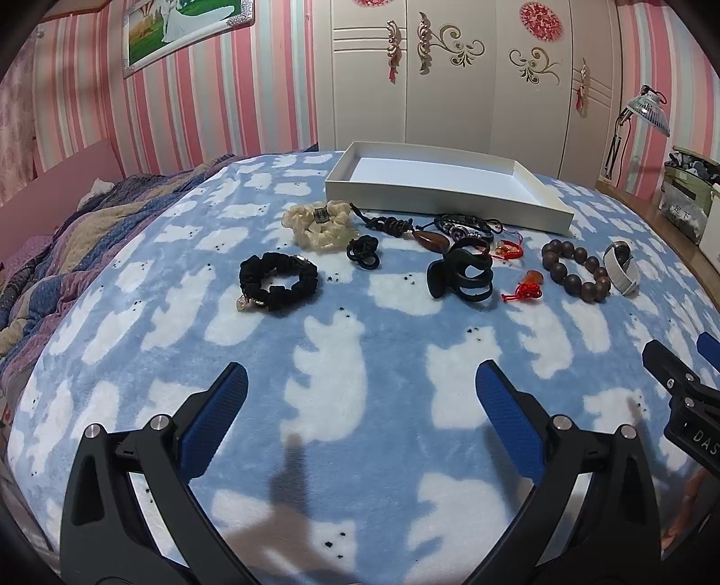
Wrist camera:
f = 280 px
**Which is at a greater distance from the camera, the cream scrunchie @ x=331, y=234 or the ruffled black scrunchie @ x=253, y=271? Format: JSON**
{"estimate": "cream scrunchie"}

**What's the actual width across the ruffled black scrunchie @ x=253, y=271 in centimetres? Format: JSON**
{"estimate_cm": 6.1}

